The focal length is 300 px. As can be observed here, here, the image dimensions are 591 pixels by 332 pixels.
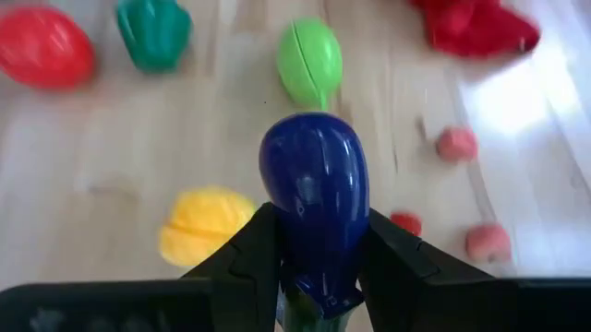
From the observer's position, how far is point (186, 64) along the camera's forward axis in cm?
24.0

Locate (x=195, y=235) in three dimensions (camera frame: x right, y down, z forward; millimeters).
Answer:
(-52, 37, 157)

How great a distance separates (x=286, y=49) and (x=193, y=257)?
15.2 cm

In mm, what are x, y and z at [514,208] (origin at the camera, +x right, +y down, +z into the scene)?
(180, 37, 243)

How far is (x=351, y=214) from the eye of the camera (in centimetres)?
8.3

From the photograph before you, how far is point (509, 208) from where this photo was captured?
242mm

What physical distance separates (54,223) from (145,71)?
12.4 centimetres

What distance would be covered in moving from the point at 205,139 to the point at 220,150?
0.046 feet

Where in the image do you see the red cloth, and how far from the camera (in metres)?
(476,29), 0.280 metres

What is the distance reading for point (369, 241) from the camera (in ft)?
0.276

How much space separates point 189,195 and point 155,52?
0.362 ft

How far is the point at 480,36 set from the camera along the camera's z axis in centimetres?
27.9

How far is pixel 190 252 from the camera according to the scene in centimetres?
15.9

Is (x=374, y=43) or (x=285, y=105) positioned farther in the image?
(x=374, y=43)

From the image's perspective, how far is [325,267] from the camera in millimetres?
85

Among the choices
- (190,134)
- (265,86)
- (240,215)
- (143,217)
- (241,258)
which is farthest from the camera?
(265,86)

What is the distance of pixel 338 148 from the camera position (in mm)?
83

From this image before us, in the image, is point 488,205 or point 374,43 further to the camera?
point 374,43
